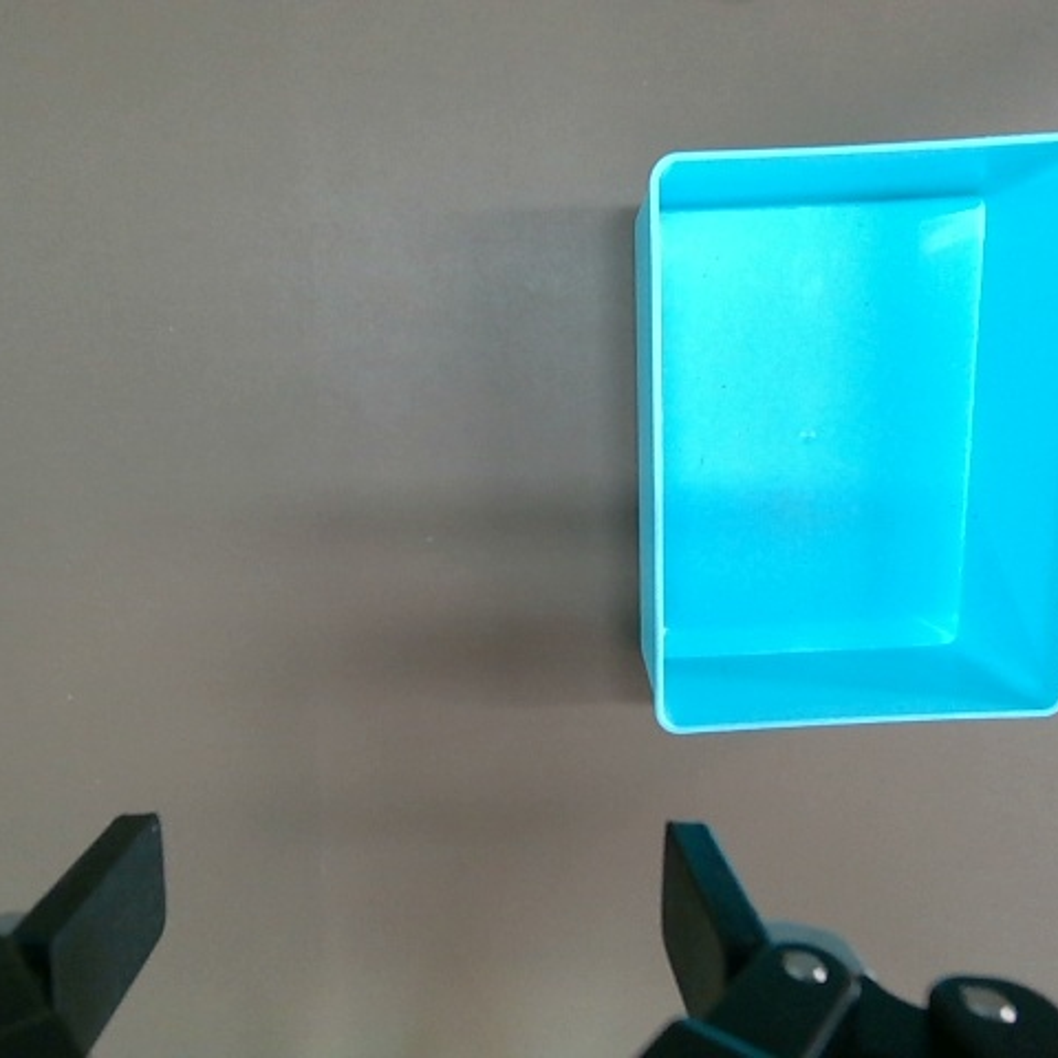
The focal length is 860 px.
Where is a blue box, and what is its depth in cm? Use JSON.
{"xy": [871, 320], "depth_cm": 55.0}
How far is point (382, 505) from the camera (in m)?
0.576
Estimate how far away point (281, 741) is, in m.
0.610
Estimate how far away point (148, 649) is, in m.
0.597
